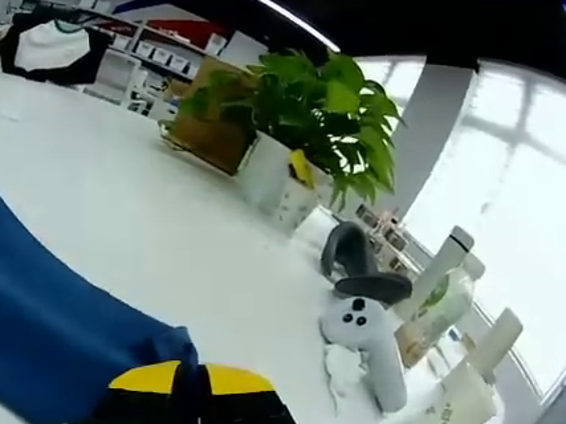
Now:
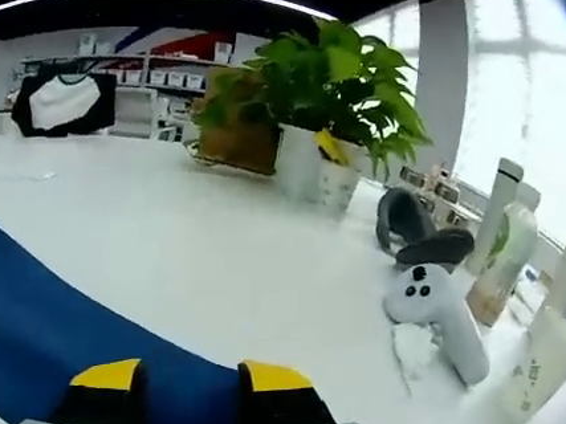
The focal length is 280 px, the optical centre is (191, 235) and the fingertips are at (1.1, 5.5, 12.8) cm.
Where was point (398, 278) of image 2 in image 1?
[336, 304]
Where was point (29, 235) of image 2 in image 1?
out of view
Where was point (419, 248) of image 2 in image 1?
[359, 282]
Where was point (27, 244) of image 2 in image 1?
out of view
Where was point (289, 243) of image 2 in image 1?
[244, 247]
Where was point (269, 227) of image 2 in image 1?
[228, 227]
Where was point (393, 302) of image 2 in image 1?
[329, 324]
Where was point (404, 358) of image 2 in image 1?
[335, 375]
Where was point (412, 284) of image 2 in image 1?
[350, 312]
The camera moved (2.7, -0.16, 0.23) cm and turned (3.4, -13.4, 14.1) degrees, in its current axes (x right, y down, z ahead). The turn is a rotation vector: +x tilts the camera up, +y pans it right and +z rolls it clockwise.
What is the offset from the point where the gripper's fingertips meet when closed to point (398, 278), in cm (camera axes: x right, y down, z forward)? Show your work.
Match in image 1: (336, 304)
Lens distortion: too large to triangulate
Depth: about 20.8 cm
Right of the camera: about 19.4 cm
Down from the camera: about 4.0 cm
From the fingertips = (right, down, depth) - fingertips = (19.4, 4.0, 20.8) - (1.1, 5.5, 12.8) = (18.3, -1.5, 8.0) cm
Between the fingers? no
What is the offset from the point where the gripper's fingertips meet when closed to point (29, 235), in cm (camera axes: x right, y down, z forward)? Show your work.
Match in image 1: out of view, so can't triangulate
Depth: about 24.1 cm
Right of the camera: about -15.8 cm
Down from the camera: about -0.1 cm
From the fingertips = (right, down, depth) - fingertips = (-15.8, -0.1, 24.1) - (1.1, 5.5, 12.8) = (-16.9, -5.6, 11.3) cm
Between the fingers? no
